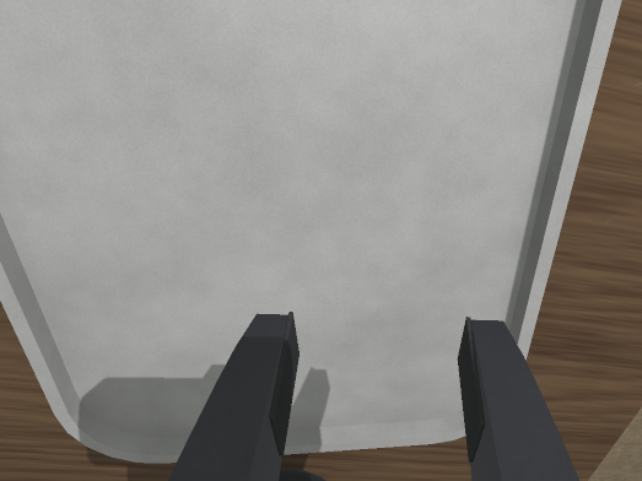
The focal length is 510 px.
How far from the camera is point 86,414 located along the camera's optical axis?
0.263 m

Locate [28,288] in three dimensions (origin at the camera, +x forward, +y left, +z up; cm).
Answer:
(22.2, 11.9, -2.0)

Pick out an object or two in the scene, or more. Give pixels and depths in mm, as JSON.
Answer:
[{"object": "tray", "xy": [252, 165], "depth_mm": 196}]

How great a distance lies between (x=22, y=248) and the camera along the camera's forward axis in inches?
8.41

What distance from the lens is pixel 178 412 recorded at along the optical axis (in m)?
0.268

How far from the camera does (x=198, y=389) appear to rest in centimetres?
25.9

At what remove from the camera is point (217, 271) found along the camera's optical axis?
22.2cm

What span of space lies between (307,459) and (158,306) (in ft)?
0.443

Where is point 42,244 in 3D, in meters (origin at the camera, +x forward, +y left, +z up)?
(0.213, 0.109, -0.002)

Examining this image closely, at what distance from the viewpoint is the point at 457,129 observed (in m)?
0.189

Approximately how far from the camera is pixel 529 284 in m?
0.218

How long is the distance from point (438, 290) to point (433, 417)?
90 millimetres

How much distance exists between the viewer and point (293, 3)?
166mm
